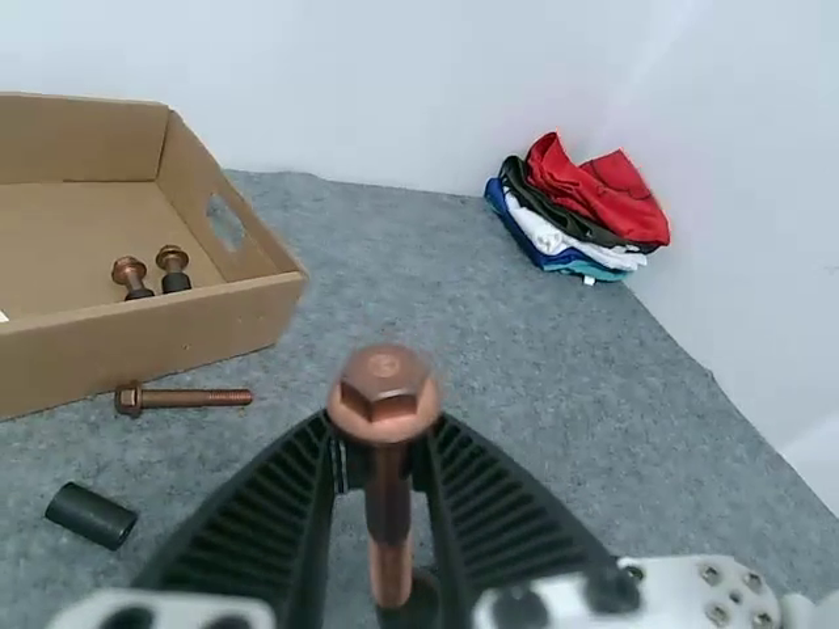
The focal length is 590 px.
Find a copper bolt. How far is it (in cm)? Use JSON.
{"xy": [133, 399], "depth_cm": 31.4}
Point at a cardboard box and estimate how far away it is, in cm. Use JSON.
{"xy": [106, 180], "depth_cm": 44.0}
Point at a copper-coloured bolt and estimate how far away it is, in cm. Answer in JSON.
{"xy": [383, 405], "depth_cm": 11.2}
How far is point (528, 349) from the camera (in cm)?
55.1
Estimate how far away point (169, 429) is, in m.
0.328
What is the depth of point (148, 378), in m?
0.339
